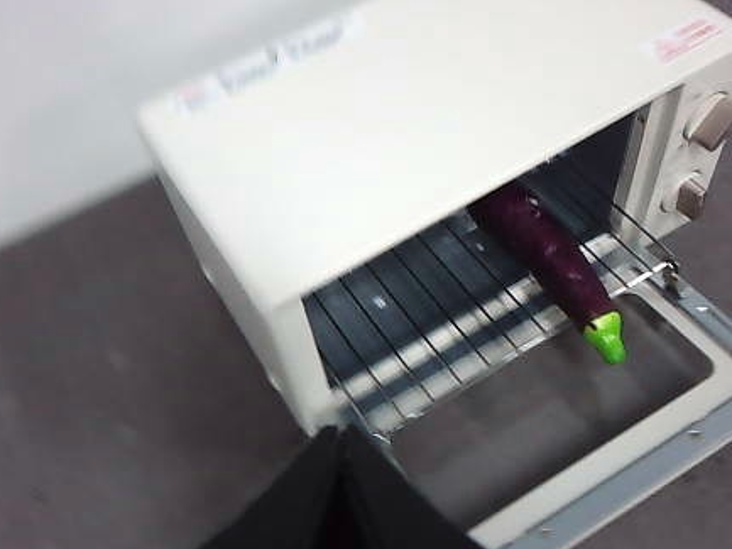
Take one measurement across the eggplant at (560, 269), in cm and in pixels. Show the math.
True size ≈ 3.3 cm
Edges: (543, 286), (580, 251)
Size in the image = √((580 - 543)² + (286 - 251)²) = 51 px
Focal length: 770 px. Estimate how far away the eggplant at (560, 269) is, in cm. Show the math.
Depth = focal length × true size / size in the image = 770 × 3.3 / 51 = 49.8 cm
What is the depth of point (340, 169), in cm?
46.3
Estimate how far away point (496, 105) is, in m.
0.477
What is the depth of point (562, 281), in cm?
51.2
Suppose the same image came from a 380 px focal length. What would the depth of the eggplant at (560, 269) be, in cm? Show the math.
Depth = focal length × true size / size in the image = 380 × 3.3 / 51 = 24.6 cm
